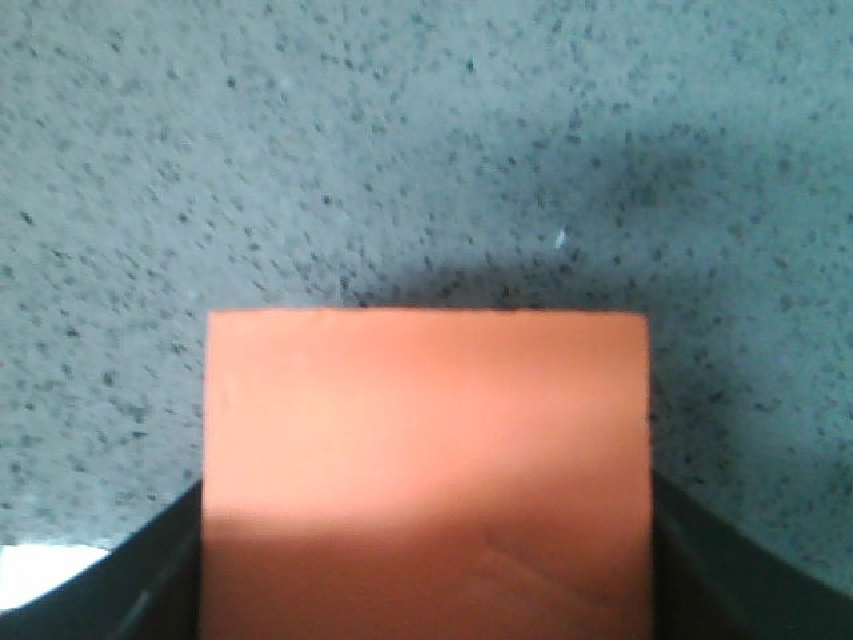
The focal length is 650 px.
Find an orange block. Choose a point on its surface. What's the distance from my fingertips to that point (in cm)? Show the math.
Where the fingertips would meet: pixel (438, 484), depth ~ 11.7 cm
Orange block: pixel (424, 474), depth ~ 8.2 cm
Forward = object depth - fingertip depth = 8.2 - 11.7 = -3.5 cm
Right of the fingertips ~ -0.3 cm
Down from the fingertips ~ -1.1 cm
Distance = sqrt(forward**2 + right**2 + down**2) = sqrt((-3.5)**2 + (-0.3)**2 + (-1.1)**2) = 3.7 cm
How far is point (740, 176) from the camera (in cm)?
16.4
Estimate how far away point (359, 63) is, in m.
0.168
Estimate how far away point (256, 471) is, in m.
0.082
